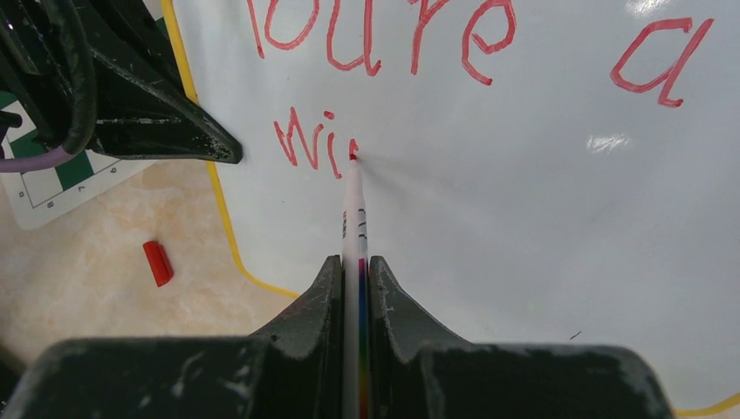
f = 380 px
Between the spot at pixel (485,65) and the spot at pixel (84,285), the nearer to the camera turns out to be the spot at pixel (485,65).
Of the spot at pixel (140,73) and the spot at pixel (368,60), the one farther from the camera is the spot at pixel (140,73).
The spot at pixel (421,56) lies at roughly 15.1 cm from the camera.
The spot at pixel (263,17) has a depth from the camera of 16.0 cm.
